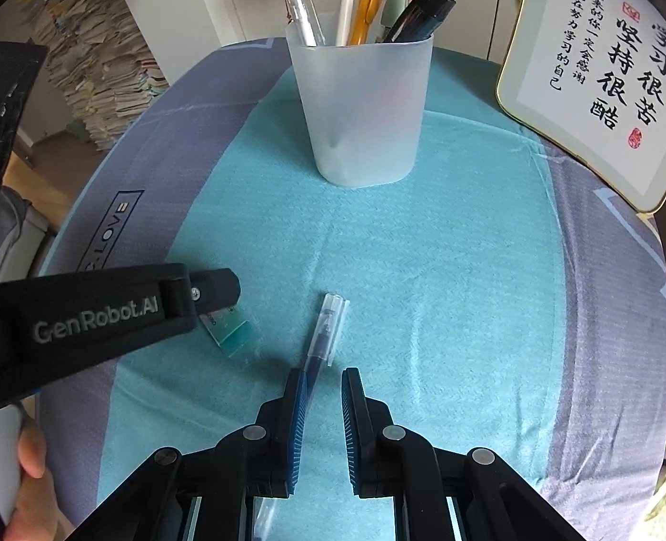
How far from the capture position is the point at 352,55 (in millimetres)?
98

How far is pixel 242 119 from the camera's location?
22.5 cm

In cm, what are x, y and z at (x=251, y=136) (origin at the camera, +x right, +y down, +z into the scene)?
(-6.4, -10.9, 21.2)

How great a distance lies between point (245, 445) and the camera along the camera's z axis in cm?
6.6

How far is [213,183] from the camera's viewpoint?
0.194m

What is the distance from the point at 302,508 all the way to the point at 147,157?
0.299 metres

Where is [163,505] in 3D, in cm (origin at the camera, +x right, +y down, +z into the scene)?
(-3.7, 5.0, 4.0)

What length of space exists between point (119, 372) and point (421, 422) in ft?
0.576

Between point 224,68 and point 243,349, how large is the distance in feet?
1.121

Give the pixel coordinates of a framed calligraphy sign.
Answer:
(609,81)

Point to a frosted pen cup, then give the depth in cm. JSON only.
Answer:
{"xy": [362, 109], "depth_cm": 12.8}

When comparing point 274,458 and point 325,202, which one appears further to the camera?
point 325,202

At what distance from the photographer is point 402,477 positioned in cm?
5.6

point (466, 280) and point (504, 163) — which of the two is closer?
point (466, 280)

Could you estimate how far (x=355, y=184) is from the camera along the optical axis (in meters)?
0.176

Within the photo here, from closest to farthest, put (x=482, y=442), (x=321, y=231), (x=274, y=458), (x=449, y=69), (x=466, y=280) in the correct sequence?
(x=274, y=458)
(x=482, y=442)
(x=466, y=280)
(x=321, y=231)
(x=449, y=69)

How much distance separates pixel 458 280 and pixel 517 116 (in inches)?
7.17

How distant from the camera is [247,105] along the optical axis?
0.235 metres

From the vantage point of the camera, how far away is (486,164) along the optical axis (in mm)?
180
